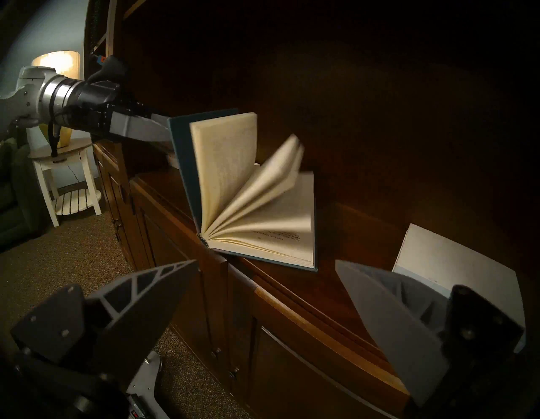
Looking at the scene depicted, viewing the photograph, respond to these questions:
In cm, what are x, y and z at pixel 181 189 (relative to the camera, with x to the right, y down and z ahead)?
(-19.8, -4.3, 46.9)

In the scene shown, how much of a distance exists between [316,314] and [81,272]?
59.79 inches

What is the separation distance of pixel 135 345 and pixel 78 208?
2.171 m

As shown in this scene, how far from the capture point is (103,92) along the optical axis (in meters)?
0.232

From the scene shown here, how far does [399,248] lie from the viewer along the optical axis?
1.106 feet

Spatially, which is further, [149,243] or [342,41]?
[149,243]

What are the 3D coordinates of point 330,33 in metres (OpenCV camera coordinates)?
(0.128, -0.348, 0.357)

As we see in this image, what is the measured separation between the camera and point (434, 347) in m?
0.044

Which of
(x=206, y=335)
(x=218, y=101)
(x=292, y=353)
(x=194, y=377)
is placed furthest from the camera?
(x=194, y=377)

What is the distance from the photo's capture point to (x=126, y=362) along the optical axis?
60 millimetres

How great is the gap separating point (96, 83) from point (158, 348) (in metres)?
1.008

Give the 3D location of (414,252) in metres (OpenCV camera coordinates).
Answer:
(0.234, 0.071, 0.298)

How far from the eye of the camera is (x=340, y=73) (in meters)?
0.378

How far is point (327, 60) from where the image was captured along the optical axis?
1.257 feet

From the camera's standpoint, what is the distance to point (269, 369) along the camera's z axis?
319 mm

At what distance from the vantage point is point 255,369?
1.174 ft

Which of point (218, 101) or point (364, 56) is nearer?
point (364, 56)

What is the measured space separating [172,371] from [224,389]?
0.275m

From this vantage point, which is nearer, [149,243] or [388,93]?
[388,93]

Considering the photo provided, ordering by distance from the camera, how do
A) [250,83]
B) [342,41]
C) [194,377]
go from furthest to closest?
[194,377] → [250,83] → [342,41]

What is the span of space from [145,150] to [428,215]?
0.691 m

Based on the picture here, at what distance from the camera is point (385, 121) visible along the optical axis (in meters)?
0.358

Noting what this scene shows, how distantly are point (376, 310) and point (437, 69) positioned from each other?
0.410 meters
